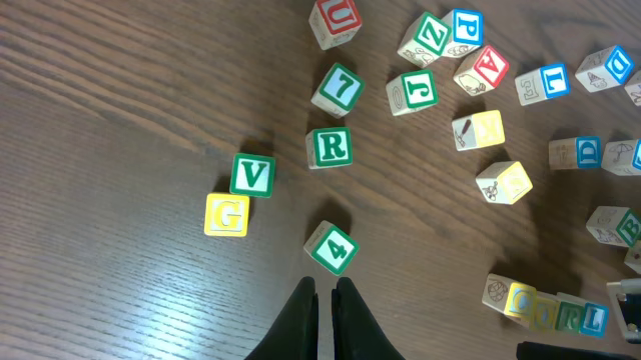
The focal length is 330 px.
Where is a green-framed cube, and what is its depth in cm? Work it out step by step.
Position in the image: (254, 166)
Endpoints: (233, 172), (273, 178)
Size in the image = sqrt((273 - 233)^2 + (178 - 172)^2) = 40 px
Real size ≈ 3.0 cm
Depth = focal length * real size / size in the image = 330 * 3.0 / 40 = 24.8 cm
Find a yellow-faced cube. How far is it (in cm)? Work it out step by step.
Position in the image: (227, 206)
Endpoints: (205, 213), (248, 217)
Size in the image = sqrt((248 - 205)^2 + (217 - 213)^2) = 43 px
Real size ≈ 3.0 cm
Depth = focal length * real size / size in the image = 330 * 3.0 / 43 = 23.0 cm
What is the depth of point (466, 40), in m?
0.28
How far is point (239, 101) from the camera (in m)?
0.27
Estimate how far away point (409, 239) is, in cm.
30.4
